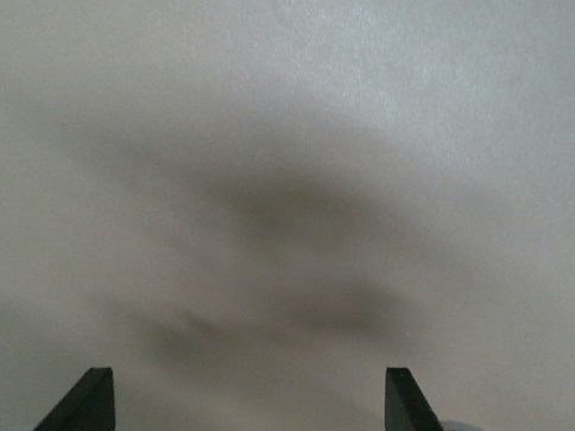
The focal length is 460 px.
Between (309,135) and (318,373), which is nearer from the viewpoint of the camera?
(309,135)

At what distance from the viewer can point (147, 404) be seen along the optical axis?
23.7 cm

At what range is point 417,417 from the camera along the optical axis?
0.120 meters

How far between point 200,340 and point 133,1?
0.523 ft

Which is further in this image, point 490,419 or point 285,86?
point 490,419

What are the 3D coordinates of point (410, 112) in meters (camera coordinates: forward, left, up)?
(0.197, -0.053, 0.044)

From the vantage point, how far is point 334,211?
20.9 centimetres

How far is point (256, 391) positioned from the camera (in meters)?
0.230

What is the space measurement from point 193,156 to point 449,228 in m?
0.120

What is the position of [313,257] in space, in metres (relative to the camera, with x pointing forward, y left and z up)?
(0.214, -0.012, -0.019)

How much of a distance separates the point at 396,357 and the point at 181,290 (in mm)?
108

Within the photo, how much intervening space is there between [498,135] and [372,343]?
0.110 meters

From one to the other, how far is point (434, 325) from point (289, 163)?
0.101 m

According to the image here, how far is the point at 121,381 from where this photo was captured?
23.6 centimetres

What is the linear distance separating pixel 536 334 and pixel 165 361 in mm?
177

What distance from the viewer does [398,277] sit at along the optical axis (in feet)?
0.698

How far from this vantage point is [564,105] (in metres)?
0.192

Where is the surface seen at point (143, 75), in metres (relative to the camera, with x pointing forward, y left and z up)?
(0.202, 0.065, 0.063)

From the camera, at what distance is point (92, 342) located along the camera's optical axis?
0.233 metres

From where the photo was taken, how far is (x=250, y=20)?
0.194 meters
